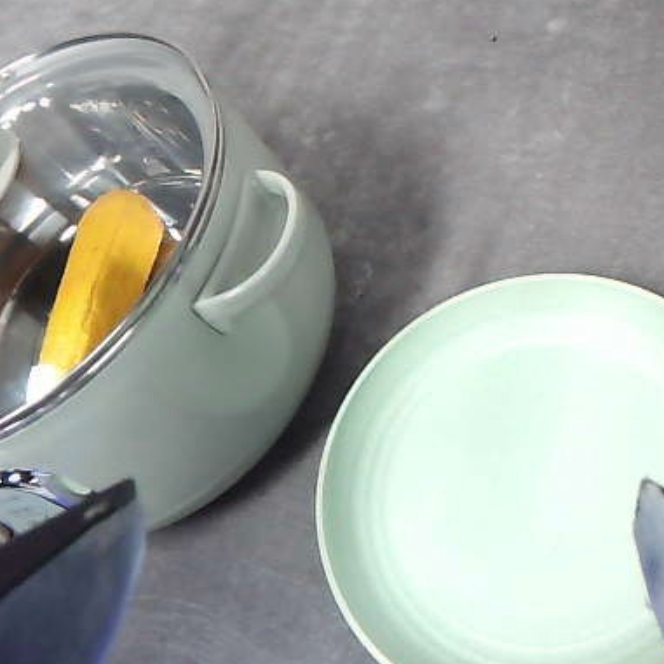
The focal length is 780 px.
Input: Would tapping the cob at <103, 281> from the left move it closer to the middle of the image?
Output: Yes.
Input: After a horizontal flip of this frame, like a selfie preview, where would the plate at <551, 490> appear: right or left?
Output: Left.
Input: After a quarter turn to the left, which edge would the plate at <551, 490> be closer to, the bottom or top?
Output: Top.
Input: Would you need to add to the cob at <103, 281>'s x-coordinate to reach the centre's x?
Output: Yes.
